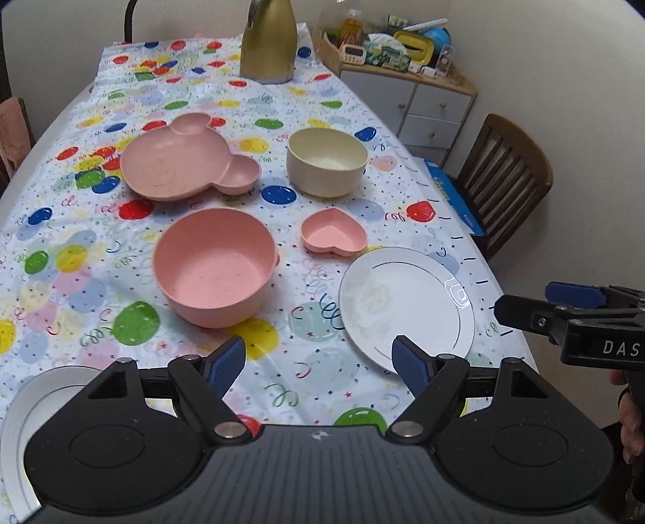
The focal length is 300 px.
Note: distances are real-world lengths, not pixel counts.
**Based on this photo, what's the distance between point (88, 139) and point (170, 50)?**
18.6 in

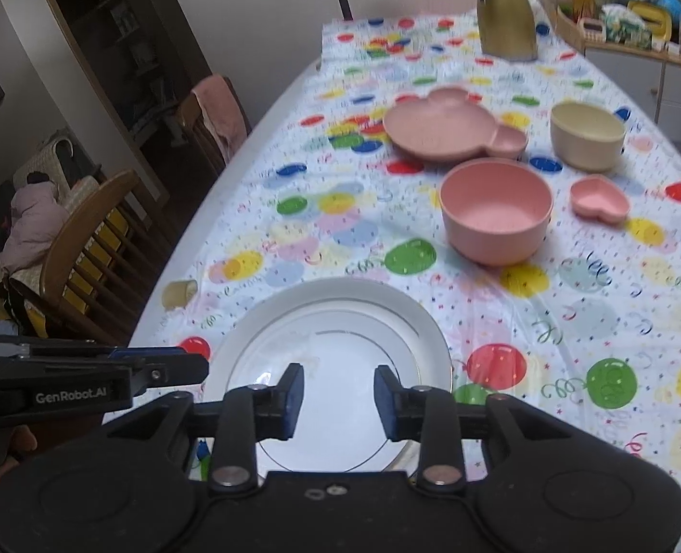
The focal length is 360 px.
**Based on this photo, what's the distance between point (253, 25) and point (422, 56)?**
28.2 in

